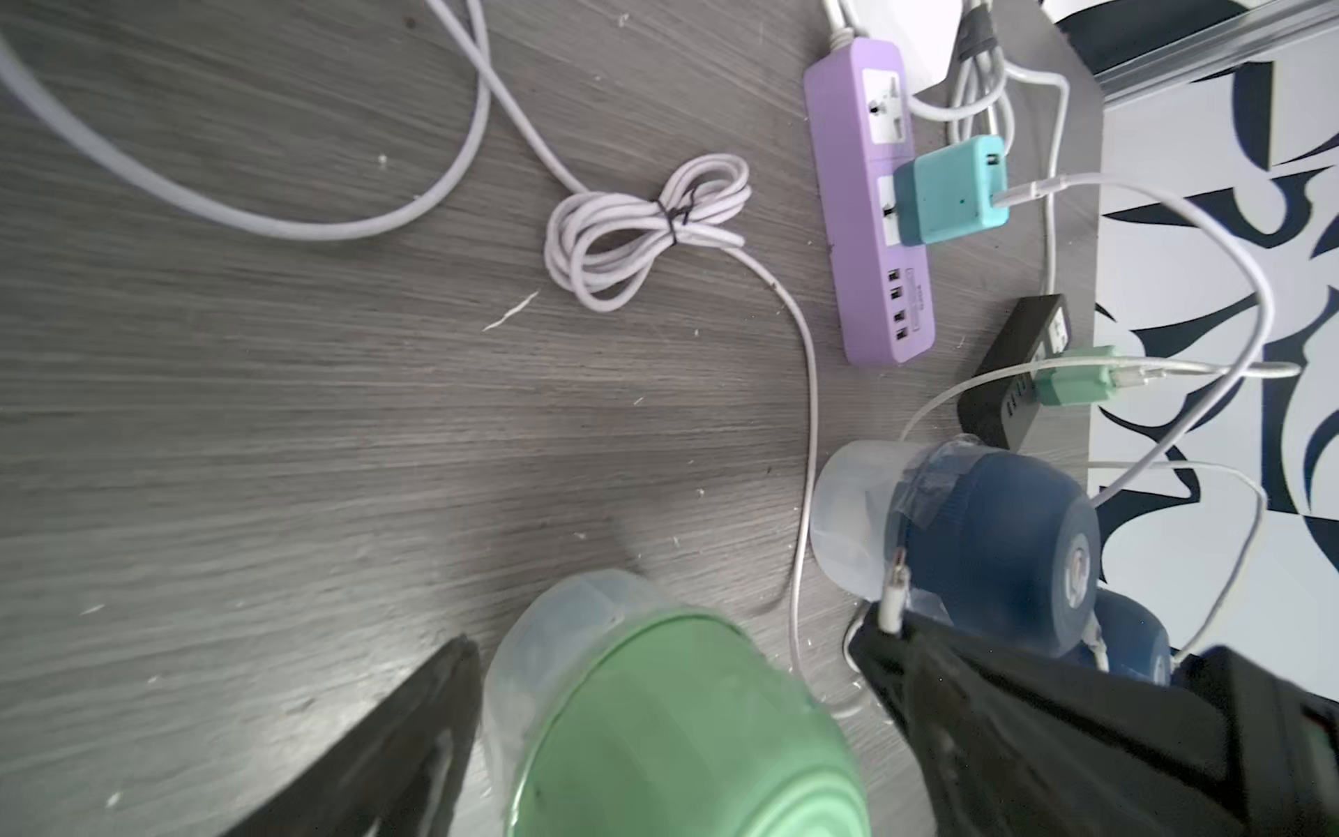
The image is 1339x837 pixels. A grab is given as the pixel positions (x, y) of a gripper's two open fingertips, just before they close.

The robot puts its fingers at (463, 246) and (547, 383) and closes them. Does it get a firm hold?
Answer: No

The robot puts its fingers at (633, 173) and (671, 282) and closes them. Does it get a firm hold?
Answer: Yes

